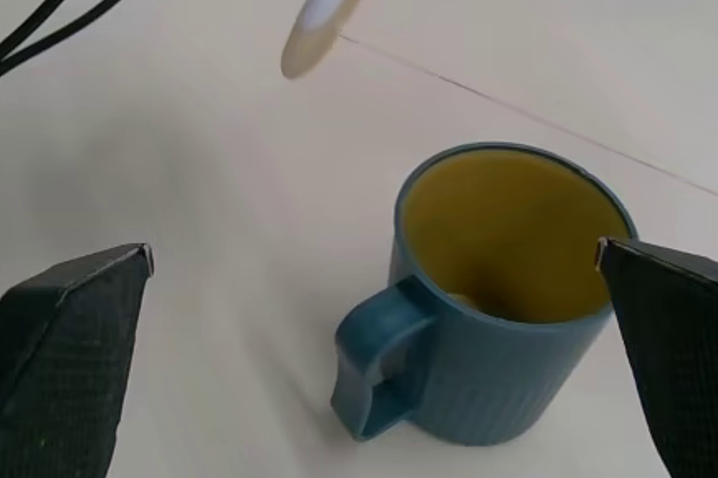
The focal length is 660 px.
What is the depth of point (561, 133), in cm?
38.6
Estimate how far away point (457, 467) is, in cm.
24.8
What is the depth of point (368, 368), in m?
0.199
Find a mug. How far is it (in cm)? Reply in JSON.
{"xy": [452, 369], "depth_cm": 21.2}
